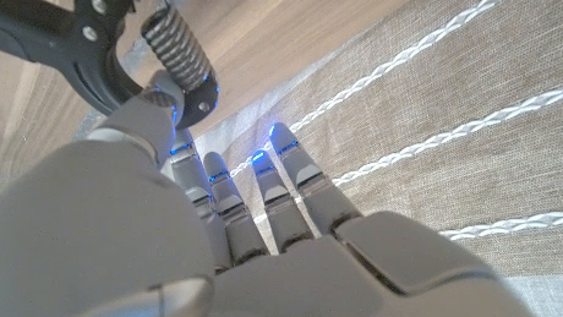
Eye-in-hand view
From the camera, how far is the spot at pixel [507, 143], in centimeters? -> 30 centimeters
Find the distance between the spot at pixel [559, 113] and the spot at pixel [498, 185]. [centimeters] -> 7 centimeters
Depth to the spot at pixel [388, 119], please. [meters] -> 0.35 meters
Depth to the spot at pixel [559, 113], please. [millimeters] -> 280 millimeters
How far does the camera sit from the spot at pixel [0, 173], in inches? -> 18 inches
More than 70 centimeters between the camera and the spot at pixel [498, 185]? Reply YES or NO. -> NO
